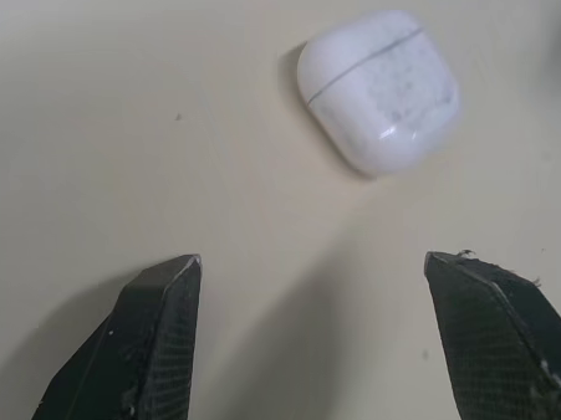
What's the length of the vector from the spot at x=412, y=142 to the spot at x=292, y=45 in inches?
Around 1.7 inches.
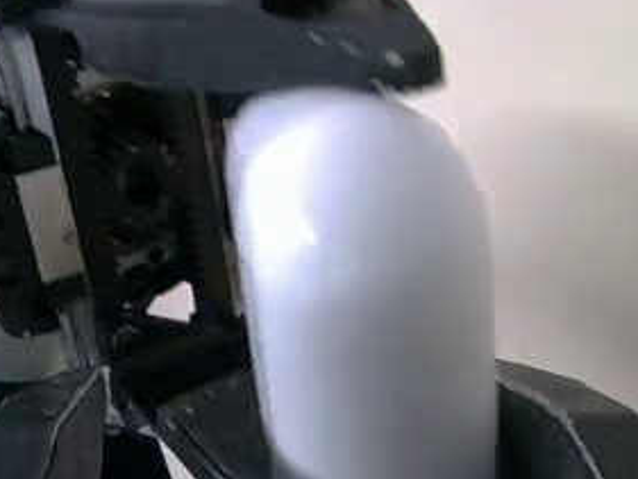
What's the length of the vector from the spot at x=141, y=187 to the spot at x=69, y=305 in inches?
Around 1.0 inches.
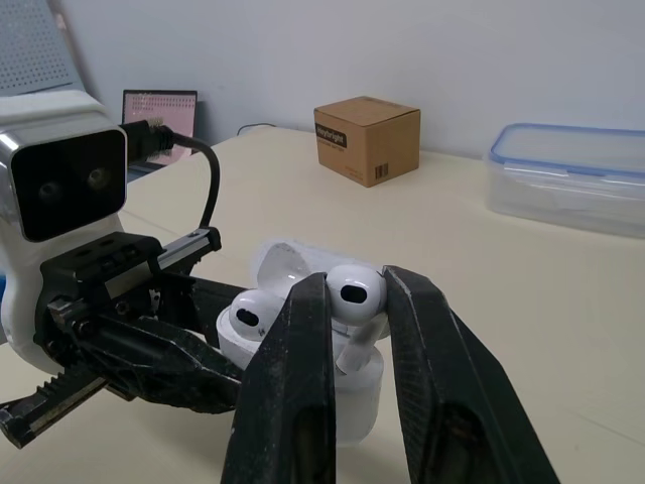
What's the length of the vector from the spot at x=390, y=298 to the spot at x=76, y=164 in inches?
Around 4.7 inches.
